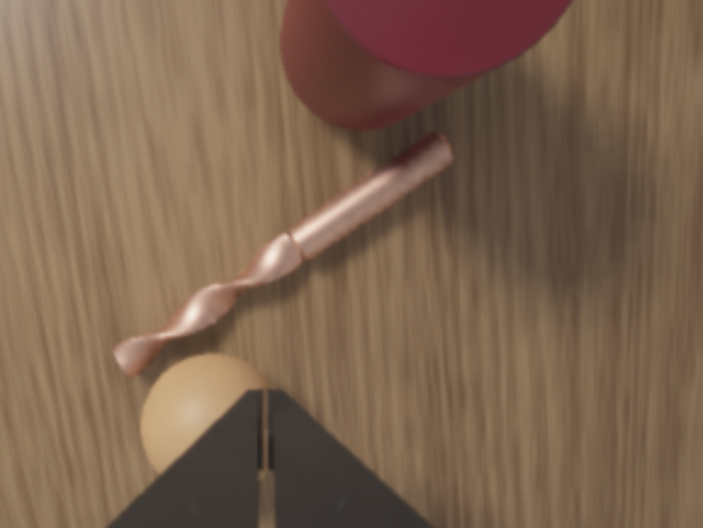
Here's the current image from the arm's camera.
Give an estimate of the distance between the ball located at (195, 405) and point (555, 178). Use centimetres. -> 13.4 cm
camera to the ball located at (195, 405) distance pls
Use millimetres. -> 153 mm
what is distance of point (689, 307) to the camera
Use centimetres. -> 21.9 cm
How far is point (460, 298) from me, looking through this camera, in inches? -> 8.1 in
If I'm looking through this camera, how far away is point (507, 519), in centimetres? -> 21.6 cm
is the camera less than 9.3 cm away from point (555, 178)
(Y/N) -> N
